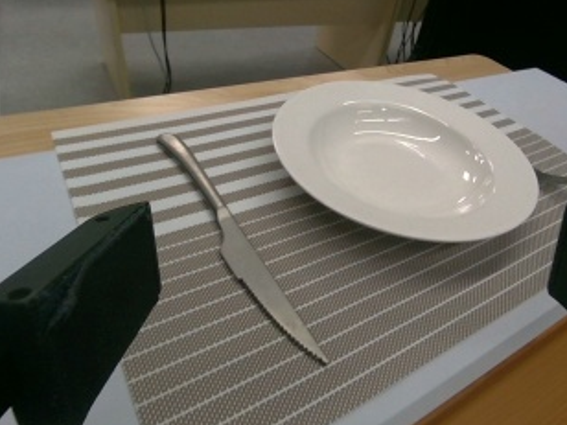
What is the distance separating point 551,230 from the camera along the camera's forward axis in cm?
31.2

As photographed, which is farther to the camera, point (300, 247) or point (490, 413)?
point (300, 247)

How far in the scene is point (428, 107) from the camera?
0.38 metres

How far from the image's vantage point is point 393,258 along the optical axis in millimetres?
273

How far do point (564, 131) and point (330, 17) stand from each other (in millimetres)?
1466

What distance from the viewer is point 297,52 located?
7.577 feet

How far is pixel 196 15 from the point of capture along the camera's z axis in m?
1.41

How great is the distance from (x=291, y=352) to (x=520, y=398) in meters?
0.12

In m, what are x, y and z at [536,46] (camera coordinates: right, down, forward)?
(0.746, -0.489, 1.117)

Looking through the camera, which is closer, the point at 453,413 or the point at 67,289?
the point at 67,289

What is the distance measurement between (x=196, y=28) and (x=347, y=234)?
1376 millimetres

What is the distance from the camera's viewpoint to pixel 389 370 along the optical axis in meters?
0.21

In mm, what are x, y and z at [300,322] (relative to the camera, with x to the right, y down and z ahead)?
(10, 63, 230)

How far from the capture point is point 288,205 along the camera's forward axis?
11.89 inches

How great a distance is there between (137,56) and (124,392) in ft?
7.17

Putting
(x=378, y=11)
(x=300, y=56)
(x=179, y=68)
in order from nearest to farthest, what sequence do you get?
(x=378, y=11) → (x=179, y=68) → (x=300, y=56)

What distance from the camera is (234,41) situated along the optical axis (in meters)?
2.34
